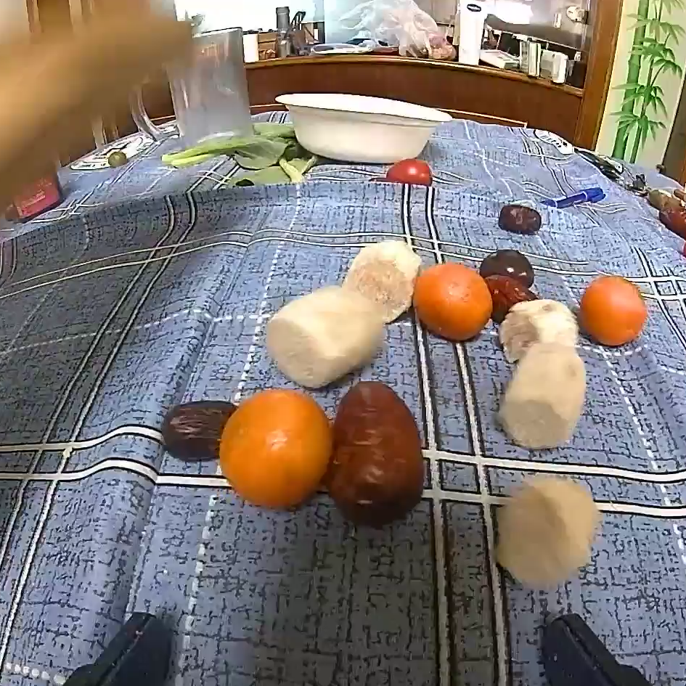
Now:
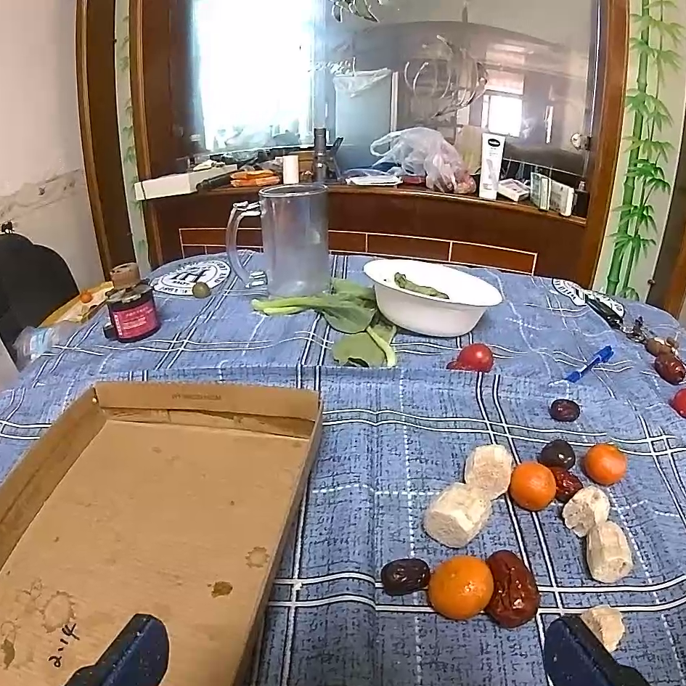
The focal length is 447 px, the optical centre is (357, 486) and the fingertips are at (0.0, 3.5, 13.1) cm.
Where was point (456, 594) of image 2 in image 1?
[256, 451]
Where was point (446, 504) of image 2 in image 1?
[298, 313]
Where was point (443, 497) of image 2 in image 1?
[295, 304]
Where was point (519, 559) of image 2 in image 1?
[402, 400]
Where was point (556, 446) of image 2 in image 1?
[503, 257]
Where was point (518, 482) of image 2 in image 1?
[423, 289]
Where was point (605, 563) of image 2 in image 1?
[548, 403]
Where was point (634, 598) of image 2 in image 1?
[627, 490]
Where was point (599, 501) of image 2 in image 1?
[552, 315]
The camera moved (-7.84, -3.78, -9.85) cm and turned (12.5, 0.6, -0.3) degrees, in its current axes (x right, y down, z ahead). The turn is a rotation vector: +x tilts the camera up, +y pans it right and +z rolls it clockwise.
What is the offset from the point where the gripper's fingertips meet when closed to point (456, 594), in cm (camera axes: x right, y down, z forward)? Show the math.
Same point in image 1: (256, 451)
Lens distortion: small
With the camera's turn undone = (256, 451) rotated by (-12.5, -0.6, 0.3) degrees = (250, 548)
Disparity in x = 250 − 456 = -206 px
Pixels from centre = 250 − 357 = -107 px
Depth = (focal length × move right − pixels from centre × move ahead) / disparity = (447 × (-7.84) − (-107) × (-9.85)) / (-206) = (-3504.48 − 1053.95) / (-206) = -4558.43 / (-206) = 22.1 cm
Right of the camera ≈ 5.1 cm
Down from the camera ≈ 5.5 cm
From the fingertips = (right, down, depth) − fingertips = (5.1, 5.5, 22.1) − (0.0, 3.5, 13.1) = (5.1, 2.0, 9.0) cm
Between the fingers? no
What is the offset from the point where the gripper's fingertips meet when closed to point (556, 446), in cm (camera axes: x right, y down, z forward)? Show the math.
Same point in image 1: (503, 257)
Lens distortion: too large to triangulate
Estimated depth ≈ 30.7 cm
Right of the camera ≈ 14.7 cm
Down from the camera ≈ -2.9 cm
From the fingertips = (right, down, depth) − fingertips = (14.7, -2.9, 30.7) − (0.0, 3.5, 13.1) = (14.7, -6.4, 17.6) cm
Between the fingers? no
